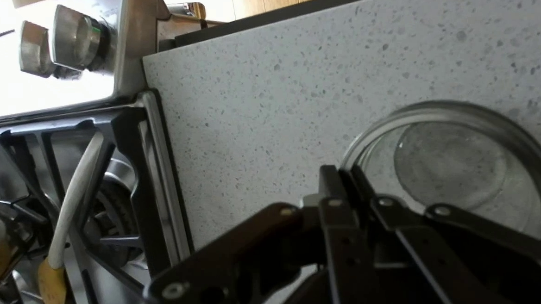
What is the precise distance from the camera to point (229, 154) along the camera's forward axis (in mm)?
298

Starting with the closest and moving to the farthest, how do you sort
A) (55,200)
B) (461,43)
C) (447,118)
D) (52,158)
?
(447,118) → (461,43) → (52,158) → (55,200)

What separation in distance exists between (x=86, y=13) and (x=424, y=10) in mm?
318

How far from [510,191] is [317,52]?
14.4 centimetres

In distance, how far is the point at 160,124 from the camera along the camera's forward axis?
32.7 cm

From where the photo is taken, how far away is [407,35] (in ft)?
0.661

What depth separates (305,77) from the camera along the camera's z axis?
0.796ft

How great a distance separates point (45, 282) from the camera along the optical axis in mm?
448

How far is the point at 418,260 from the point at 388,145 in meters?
0.143

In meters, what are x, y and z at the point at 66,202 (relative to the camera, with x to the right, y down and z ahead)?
(-0.225, 0.056, 0.381)

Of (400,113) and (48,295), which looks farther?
(48,295)

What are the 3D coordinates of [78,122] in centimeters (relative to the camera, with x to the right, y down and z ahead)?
(-18.6, -2.8, 33.4)

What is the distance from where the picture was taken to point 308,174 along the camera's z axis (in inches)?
10.25

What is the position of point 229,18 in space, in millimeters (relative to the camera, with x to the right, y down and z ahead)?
(-163, -529, 1351)

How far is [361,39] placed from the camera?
0.216m

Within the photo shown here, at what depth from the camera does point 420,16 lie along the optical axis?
0.196 m

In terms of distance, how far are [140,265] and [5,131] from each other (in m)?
0.236

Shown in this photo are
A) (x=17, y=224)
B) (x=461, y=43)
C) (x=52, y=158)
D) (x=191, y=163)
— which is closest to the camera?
(x=461, y=43)

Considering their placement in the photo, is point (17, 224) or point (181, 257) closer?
point (181, 257)

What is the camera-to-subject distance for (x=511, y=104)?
0.183 metres

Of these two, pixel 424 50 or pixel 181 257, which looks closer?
pixel 424 50

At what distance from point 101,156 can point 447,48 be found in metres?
0.302

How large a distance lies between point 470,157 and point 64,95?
377 mm
